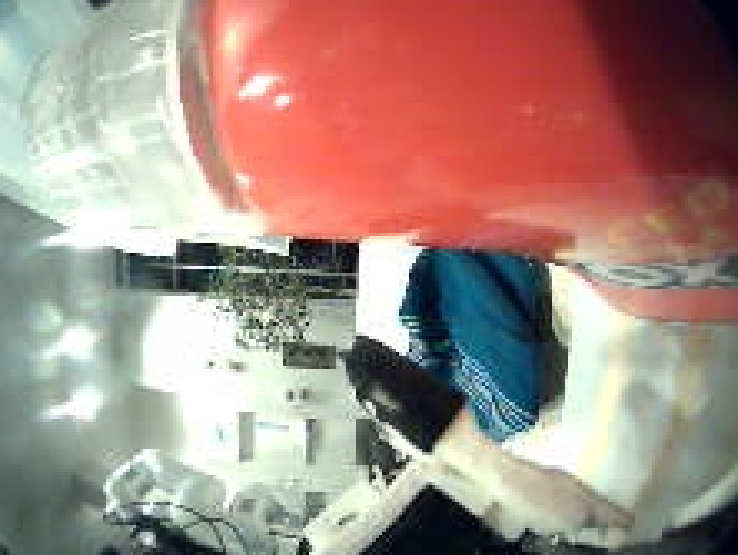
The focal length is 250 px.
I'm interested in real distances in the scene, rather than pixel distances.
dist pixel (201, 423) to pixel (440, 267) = 4.7m.
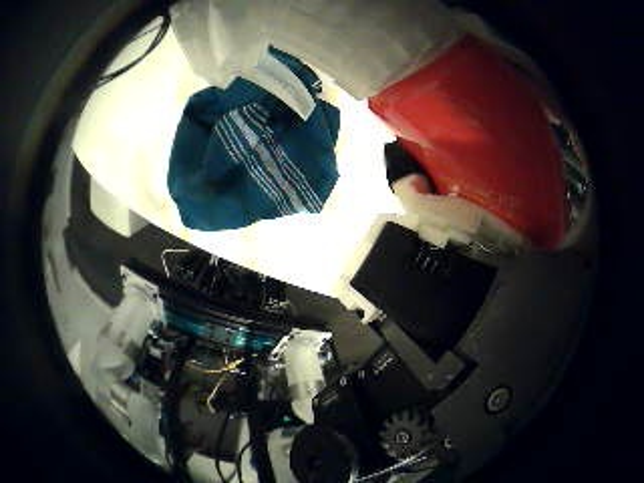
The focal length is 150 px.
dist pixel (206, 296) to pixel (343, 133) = 0.5m.
